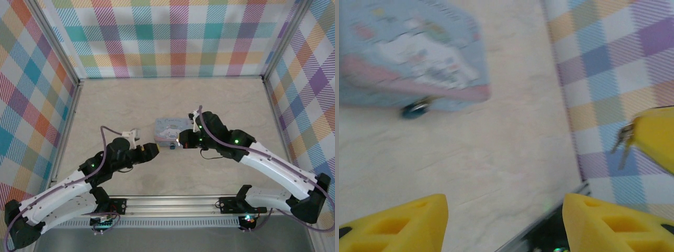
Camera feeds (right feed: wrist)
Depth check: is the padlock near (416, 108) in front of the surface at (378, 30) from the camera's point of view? nope
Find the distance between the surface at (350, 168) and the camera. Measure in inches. 8.3in
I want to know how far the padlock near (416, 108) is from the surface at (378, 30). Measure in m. 0.089m
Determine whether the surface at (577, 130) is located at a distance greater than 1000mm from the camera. nope
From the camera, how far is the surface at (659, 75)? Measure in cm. 60.1cm
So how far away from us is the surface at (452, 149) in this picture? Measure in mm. 315mm
